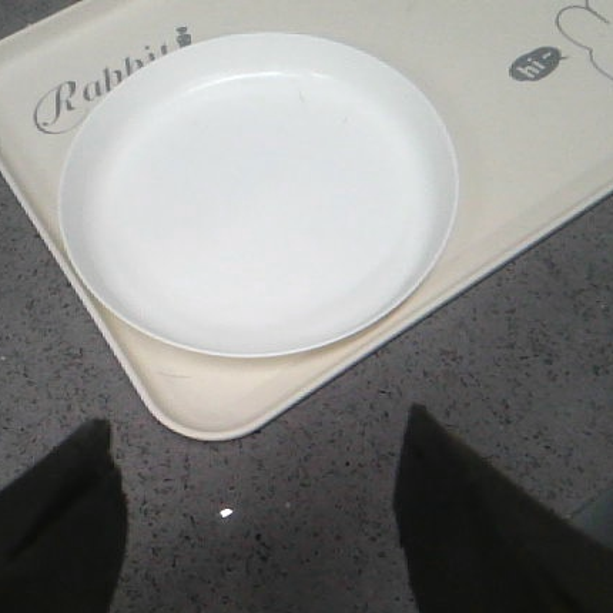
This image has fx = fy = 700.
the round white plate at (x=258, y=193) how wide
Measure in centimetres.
18.1 centimetres

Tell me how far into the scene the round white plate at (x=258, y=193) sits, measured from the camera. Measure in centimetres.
33.7 centimetres

